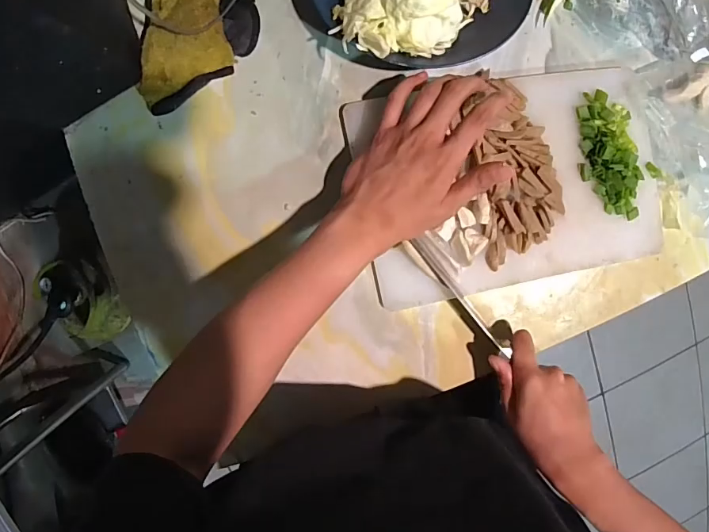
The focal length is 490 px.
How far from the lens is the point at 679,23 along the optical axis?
37.7 cm

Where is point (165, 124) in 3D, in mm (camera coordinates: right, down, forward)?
(-180, -136, 427)

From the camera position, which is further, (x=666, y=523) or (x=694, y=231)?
(x=694, y=231)

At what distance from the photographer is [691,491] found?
54.93 inches

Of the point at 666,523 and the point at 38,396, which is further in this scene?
the point at 38,396

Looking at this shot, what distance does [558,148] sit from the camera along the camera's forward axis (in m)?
0.415

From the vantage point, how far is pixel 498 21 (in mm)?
381

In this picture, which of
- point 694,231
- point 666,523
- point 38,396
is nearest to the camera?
point 666,523

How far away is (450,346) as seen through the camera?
1.489 feet

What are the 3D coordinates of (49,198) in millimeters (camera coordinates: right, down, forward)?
(-859, -197, 1172)

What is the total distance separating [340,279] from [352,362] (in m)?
0.122

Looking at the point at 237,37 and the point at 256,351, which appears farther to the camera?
the point at 237,37

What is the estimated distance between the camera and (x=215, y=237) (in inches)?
17.39

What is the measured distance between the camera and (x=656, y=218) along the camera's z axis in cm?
42.2

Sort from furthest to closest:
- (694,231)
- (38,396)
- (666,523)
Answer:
(38,396) > (694,231) > (666,523)

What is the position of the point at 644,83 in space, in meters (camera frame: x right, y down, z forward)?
(0.291, -0.190, 0.410)

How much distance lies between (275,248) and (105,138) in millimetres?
207

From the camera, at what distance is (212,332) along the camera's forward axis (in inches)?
12.74

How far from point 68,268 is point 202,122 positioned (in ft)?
2.416

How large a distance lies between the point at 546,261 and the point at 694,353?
137.6 centimetres

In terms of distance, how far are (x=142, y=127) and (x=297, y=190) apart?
0.167 meters

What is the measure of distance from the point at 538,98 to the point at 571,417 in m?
0.289

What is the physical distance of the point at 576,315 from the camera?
1.467ft
